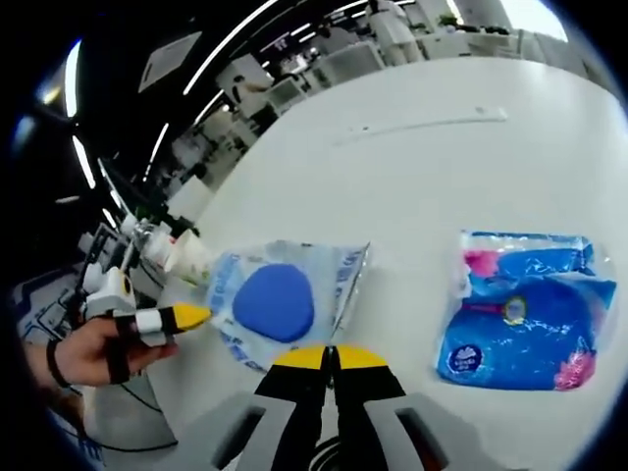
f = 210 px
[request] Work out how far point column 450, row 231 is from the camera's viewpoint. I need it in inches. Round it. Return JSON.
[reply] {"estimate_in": 6}
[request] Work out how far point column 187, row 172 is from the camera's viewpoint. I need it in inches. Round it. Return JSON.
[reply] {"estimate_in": 149}
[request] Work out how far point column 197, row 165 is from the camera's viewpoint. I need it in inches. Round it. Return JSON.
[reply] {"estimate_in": 152}
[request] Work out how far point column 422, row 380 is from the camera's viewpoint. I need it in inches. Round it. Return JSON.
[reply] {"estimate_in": 4}
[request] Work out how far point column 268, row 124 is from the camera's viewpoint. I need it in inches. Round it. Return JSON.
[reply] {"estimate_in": 107}
